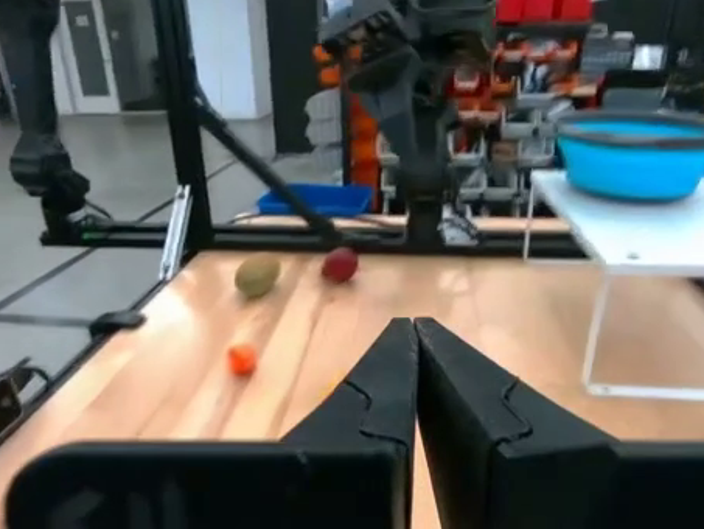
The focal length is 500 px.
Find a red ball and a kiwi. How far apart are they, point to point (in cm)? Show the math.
Red ball: at (339, 266), depth: about 68.1 cm
Kiwi: at (257, 274), depth: about 65.2 cm
Offset across the image: about 10.6 cm
Depth offset = 68.1 - 65.2 = 2.9 cm
Distance = sqrt(offset across the image^2 + depth offset^2) = sqrt(10.6^2 + 2.9^2) = 11.0 cm
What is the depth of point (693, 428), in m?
0.42
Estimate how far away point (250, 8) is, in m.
4.89
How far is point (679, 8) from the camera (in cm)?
378.7
